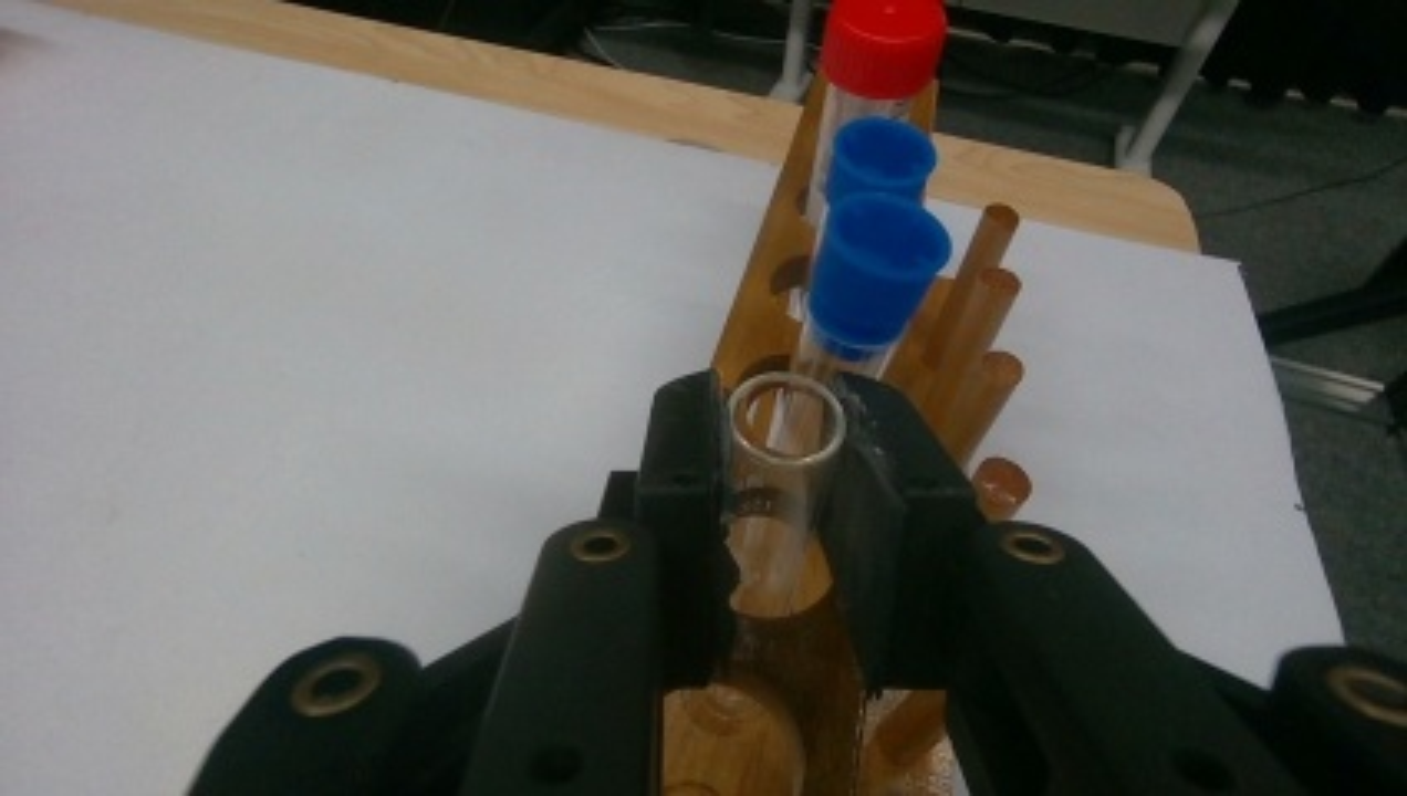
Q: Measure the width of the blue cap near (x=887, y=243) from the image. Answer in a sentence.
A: I'd say 1.2 cm.
